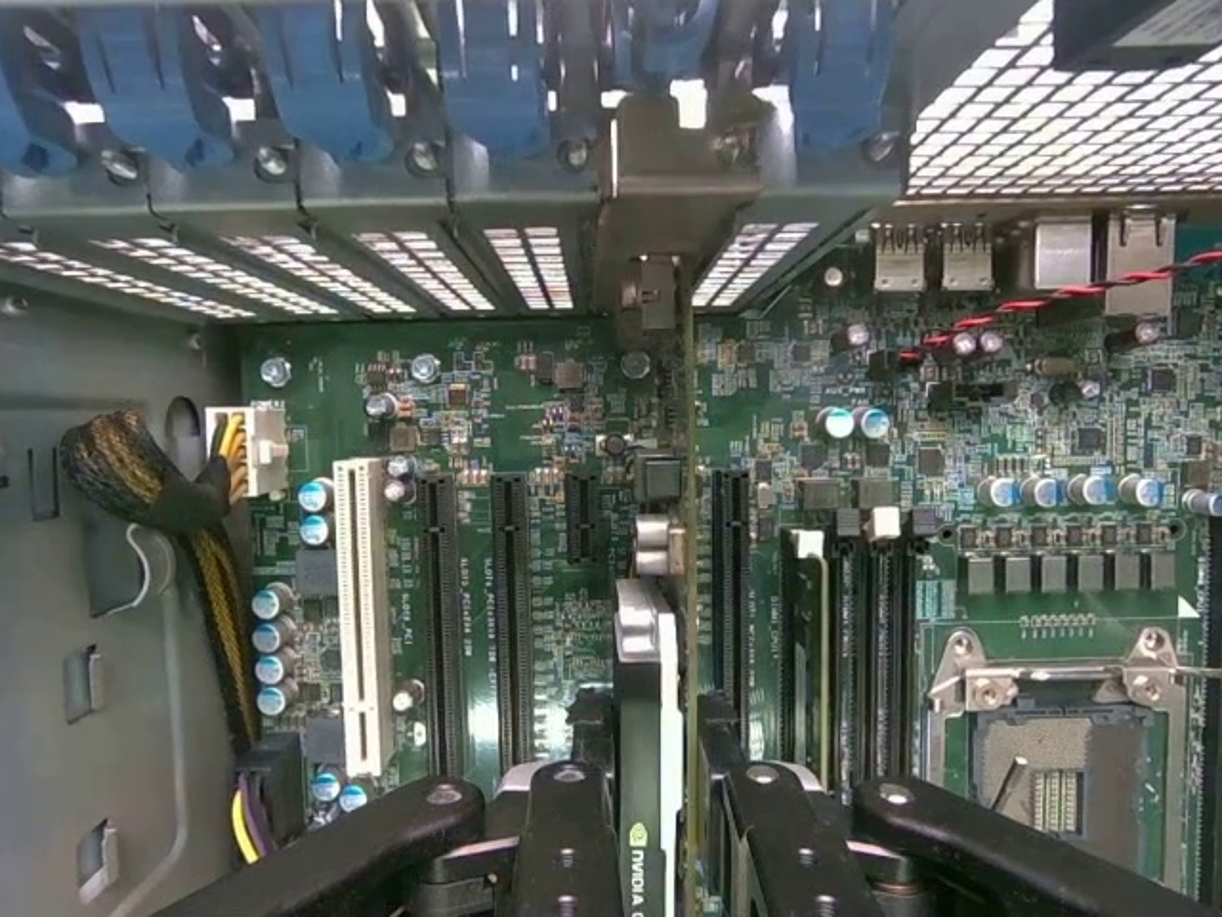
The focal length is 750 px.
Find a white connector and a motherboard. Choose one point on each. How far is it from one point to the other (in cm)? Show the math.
White connector: pixel (358, 476), depth ≈ 19.8 cm
Motherboard: pixel (951, 543), depth ≈ 21.4 cm
Gap across the image ≈ 16.5 cm
Depth gap = 21.4 − 19.8 = 1.6 cm
Straight-line distance = √(gap across the image² + depth gap²) = √(16.5² + 1.6²) = 16.6 cm
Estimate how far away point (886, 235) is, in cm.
19.3
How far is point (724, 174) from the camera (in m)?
0.10
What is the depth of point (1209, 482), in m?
0.21
